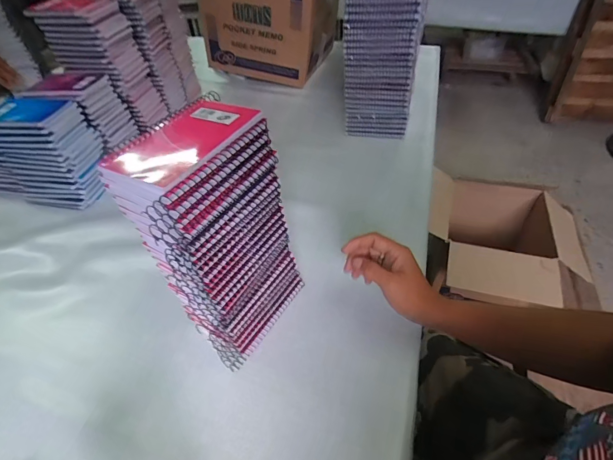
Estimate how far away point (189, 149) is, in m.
0.312
